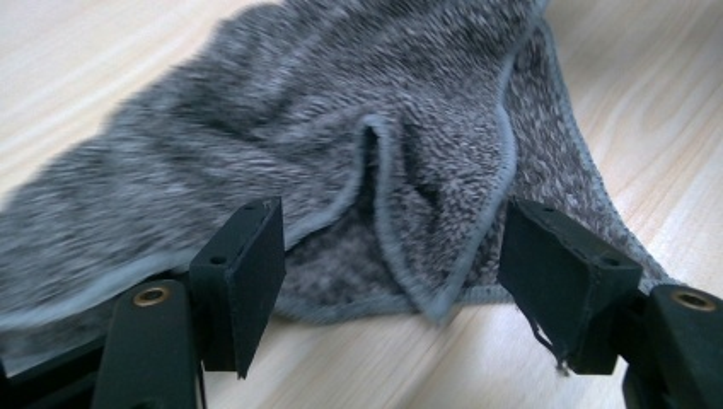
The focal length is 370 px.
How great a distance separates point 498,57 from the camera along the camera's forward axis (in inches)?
6.37

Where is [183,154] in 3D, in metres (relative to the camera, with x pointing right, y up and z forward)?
(-0.070, 0.020, 0.145)

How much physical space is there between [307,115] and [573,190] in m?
0.108

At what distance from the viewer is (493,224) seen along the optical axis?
119 mm

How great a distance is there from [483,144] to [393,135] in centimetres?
3.6

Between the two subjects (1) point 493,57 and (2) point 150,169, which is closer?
(2) point 150,169

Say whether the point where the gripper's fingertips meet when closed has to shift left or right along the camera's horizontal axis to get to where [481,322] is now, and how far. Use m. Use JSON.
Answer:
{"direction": "right", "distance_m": 0.030}

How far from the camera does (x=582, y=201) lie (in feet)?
0.431

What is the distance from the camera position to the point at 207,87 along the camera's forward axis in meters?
0.160

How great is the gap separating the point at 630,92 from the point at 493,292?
117mm

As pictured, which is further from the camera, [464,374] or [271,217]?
[464,374]

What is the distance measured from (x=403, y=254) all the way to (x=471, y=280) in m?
0.023

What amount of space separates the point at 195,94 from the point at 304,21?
5.9 centimetres

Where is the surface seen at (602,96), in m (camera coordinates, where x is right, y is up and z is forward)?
(0.108, 0.049, 0.164)

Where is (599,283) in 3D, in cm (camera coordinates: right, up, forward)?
(4.3, -1.4, 6.6)

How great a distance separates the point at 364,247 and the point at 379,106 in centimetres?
6.1

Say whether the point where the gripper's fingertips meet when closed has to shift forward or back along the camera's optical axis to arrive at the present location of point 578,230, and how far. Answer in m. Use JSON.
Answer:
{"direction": "back", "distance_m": 0.035}

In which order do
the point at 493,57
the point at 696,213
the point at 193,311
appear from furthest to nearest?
1. the point at 493,57
2. the point at 696,213
3. the point at 193,311

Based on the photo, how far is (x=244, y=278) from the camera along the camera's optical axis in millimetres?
72

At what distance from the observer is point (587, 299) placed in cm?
6.8

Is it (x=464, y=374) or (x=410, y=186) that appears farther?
(x=410, y=186)

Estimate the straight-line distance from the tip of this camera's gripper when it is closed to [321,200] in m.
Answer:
0.029

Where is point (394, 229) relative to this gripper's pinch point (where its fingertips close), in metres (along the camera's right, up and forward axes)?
(0.001, -0.001, 0.009)

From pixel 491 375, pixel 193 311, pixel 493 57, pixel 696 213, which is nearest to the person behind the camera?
pixel 193 311

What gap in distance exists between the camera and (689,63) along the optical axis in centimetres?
17.1

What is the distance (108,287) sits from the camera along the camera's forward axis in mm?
112

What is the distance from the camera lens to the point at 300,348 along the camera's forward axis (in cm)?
11.9
